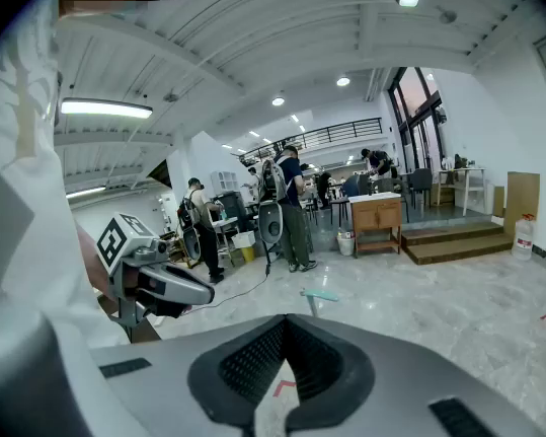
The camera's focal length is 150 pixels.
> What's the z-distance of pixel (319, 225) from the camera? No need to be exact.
2.7 m
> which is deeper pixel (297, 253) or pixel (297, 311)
pixel (297, 253)
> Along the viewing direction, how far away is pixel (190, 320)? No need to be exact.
1.3 m
